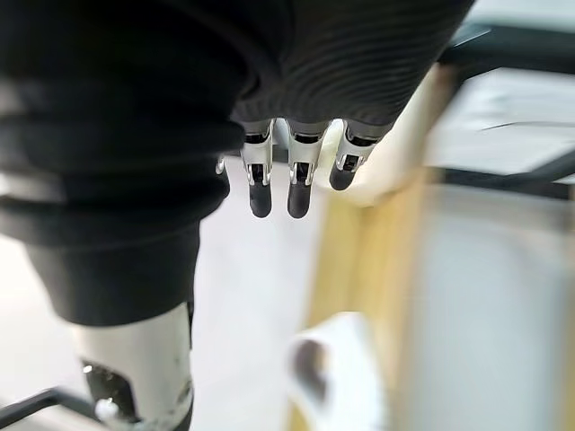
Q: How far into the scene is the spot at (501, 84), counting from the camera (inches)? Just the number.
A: 7.1
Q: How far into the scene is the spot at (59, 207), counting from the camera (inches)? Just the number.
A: 1.7
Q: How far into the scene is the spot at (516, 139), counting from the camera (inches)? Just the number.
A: 10.1
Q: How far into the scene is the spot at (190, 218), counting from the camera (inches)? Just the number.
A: 2.1
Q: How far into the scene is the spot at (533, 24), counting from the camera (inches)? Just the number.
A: 6.2
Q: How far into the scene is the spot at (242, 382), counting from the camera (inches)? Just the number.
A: 19.4
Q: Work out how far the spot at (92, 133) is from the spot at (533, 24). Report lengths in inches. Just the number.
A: 9.4
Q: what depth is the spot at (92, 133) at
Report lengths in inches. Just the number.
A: 1.5
